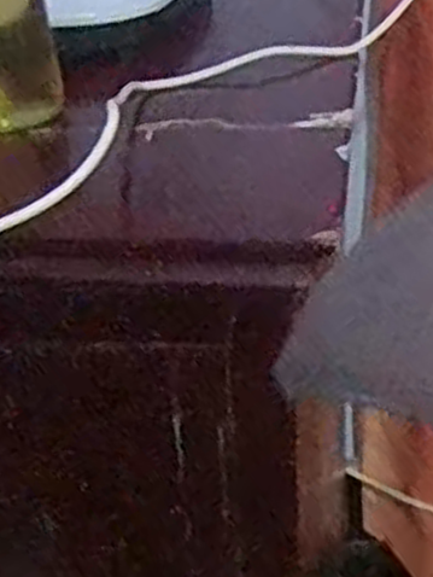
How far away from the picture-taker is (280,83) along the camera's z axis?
0.650m

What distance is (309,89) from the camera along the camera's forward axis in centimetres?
65.8

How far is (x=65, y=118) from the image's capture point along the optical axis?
0.616 metres

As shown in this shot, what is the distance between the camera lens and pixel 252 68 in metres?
0.635
